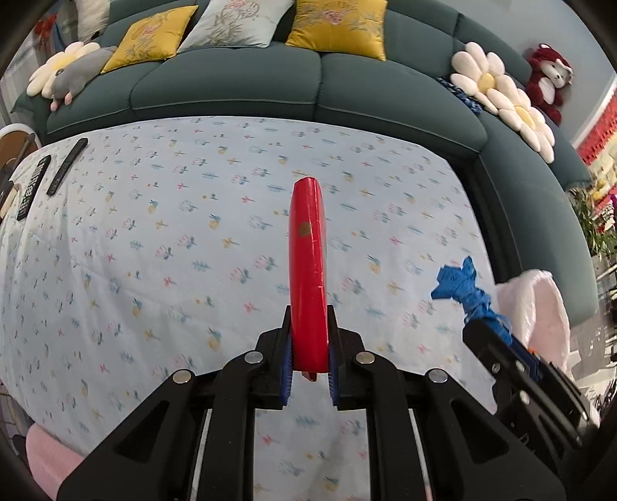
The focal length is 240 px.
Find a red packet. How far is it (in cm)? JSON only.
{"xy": [307, 221], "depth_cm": 10.6}
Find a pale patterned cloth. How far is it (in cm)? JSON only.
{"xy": [150, 268], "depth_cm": 22.5}
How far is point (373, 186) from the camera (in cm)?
32.7
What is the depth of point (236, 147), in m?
0.329
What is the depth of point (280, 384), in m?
0.068
